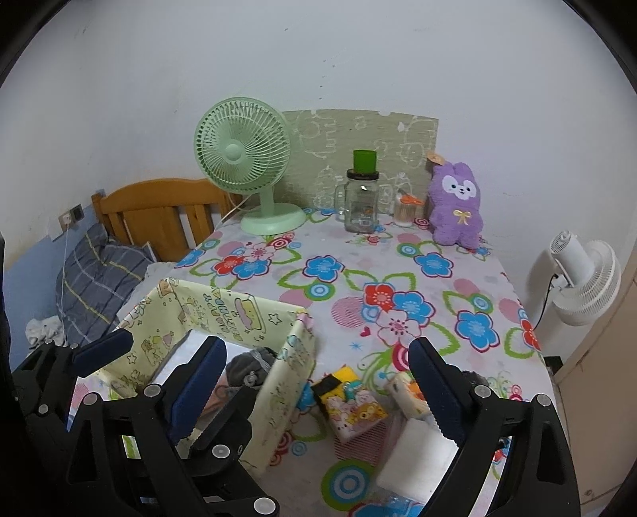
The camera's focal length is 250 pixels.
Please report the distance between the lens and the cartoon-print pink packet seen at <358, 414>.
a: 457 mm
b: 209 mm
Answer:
b
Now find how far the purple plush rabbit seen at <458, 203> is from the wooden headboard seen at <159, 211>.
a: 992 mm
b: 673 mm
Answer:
a
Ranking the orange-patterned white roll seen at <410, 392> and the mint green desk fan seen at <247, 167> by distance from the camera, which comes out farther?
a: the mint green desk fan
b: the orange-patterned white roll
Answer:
a
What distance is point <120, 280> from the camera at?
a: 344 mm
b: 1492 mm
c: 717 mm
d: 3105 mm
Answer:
c
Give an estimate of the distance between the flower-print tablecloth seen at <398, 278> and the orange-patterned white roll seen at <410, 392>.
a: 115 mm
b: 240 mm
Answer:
b
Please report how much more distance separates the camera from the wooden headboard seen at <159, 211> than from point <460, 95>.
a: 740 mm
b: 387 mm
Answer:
b
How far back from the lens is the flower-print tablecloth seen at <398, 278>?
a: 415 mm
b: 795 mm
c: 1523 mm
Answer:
a
